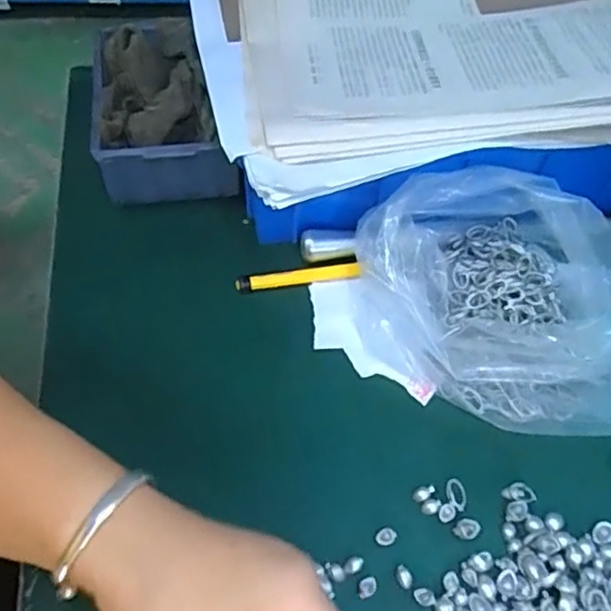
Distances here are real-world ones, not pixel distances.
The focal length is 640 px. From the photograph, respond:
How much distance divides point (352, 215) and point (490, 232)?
92 mm

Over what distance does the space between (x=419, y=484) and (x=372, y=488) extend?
0.087 feet

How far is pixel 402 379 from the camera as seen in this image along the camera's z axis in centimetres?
38.3

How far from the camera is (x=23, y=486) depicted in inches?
9.73

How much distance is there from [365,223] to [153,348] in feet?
0.503

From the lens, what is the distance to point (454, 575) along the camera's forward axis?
31.7 centimetres

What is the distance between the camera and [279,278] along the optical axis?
41.7 centimetres

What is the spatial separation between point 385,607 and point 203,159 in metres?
0.289

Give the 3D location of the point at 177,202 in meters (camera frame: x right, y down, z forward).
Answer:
(-0.090, -0.073, 0.459)

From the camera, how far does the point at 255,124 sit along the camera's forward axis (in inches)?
14.02

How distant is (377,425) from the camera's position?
0.368 metres

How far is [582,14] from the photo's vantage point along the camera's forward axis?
1.313 ft

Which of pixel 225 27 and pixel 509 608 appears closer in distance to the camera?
pixel 509 608

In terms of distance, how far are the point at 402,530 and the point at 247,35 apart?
317 mm

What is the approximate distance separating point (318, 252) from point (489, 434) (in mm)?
156

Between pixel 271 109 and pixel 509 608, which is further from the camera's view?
pixel 271 109

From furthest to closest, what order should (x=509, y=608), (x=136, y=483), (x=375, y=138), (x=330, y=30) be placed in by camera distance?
1. (x=330, y=30)
2. (x=375, y=138)
3. (x=509, y=608)
4. (x=136, y=483)

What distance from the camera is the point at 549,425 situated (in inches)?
14.48

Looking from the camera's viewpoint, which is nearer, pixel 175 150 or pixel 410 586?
pixel 410 586

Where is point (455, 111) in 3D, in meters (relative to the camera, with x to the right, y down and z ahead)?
(0.084, -0.108, 0.352)

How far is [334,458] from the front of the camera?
1.170 feet

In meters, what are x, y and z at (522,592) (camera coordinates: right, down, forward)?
(0.107, 0.142, 0.311)

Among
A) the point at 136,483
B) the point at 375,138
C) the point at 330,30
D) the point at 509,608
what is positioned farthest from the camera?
the point at 330,30
